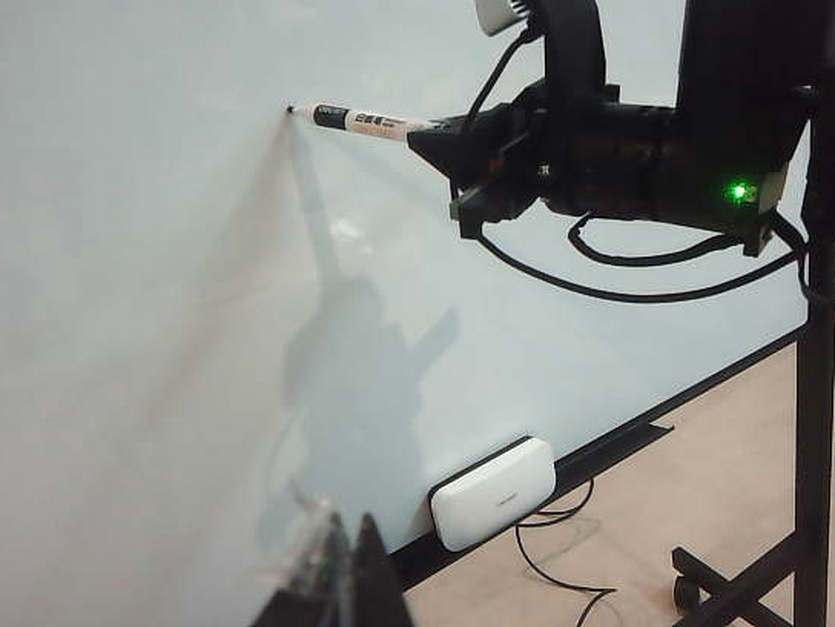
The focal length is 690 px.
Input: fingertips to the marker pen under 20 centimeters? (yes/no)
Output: no
